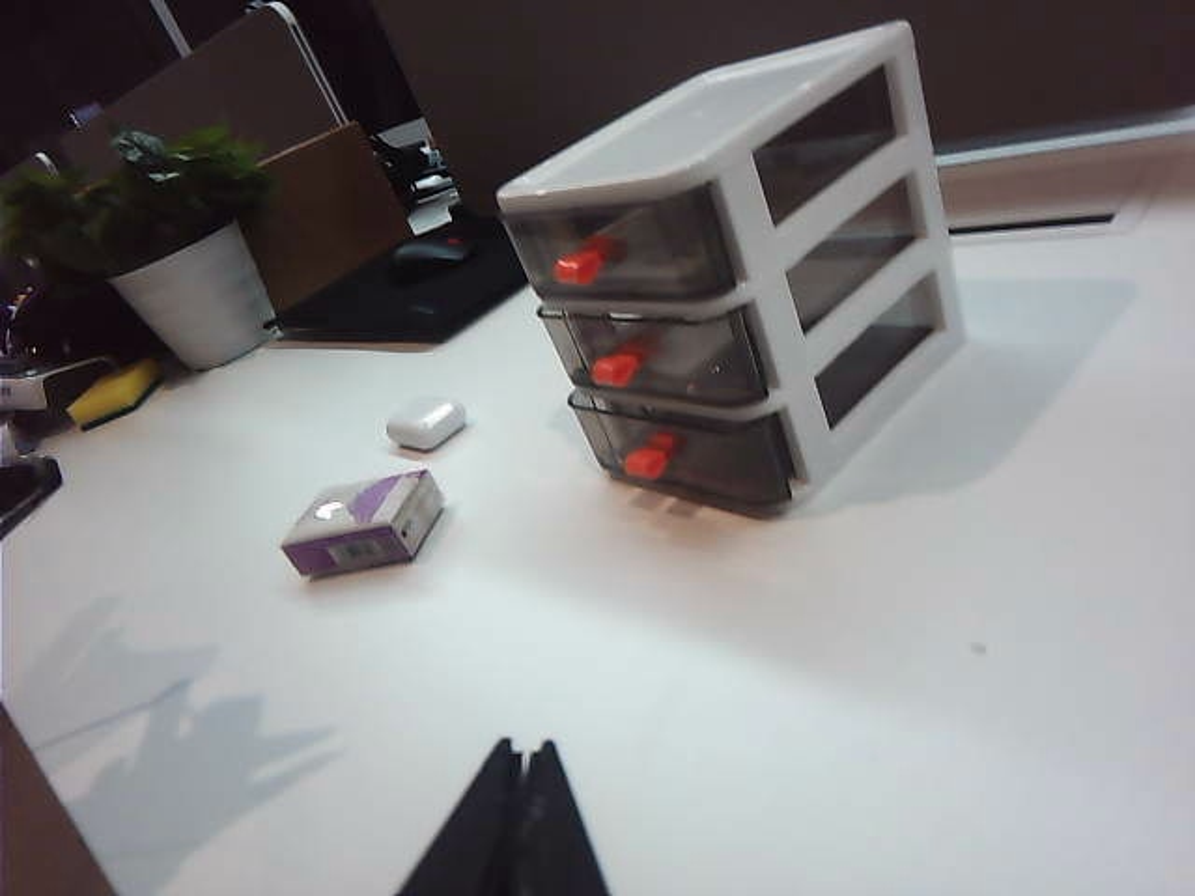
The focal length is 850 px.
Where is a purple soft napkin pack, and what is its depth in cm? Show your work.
Position in the image: (365, 525)
Edges: (280, 544), (442, 509)
Apparent size = √((442 − 280)² + (544 − 509)²) = 166 px
True size ≈ 9.1 cm
Depth = focal length × true size ÷ apparent size = 850 × 9.1 ÷ 166 = 46.6 cm
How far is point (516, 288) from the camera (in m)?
0.839
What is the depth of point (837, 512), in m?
0.377
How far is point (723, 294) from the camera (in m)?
0.333
